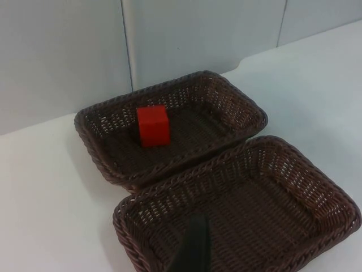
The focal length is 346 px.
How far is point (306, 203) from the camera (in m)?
0.518
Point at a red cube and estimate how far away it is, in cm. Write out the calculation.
Location: (153, 125)
Endpoints: (151, 106), (156, 145)
Apparent size = √((156 - 151)² + (145 - 106)²) = 39 px
Real size ≈ 6.8 cm
Distance from the camera = focal length · real size / apparent size = 346 · 6.8 / 39 = 60.3 cm
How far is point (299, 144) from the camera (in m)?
0.636
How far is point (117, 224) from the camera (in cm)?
44.0
